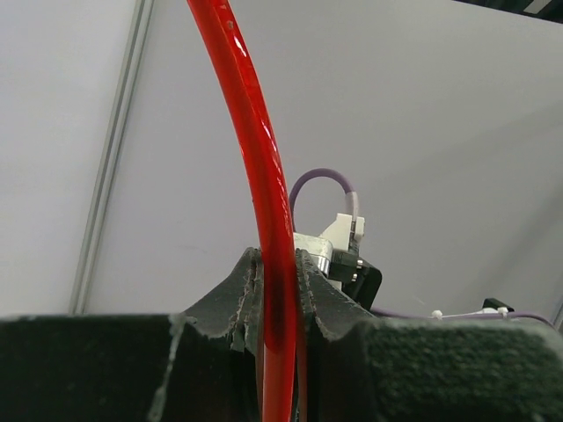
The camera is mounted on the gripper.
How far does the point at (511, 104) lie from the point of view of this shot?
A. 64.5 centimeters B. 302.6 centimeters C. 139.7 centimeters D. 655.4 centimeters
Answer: A
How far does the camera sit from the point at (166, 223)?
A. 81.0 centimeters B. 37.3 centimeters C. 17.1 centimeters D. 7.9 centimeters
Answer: A
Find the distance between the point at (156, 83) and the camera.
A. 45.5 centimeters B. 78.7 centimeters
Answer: B
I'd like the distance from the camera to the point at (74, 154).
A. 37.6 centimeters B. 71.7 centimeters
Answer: B
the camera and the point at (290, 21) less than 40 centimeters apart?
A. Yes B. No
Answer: B
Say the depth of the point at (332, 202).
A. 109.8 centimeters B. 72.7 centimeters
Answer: B
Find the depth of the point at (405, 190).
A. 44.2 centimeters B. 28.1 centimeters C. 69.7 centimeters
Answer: C
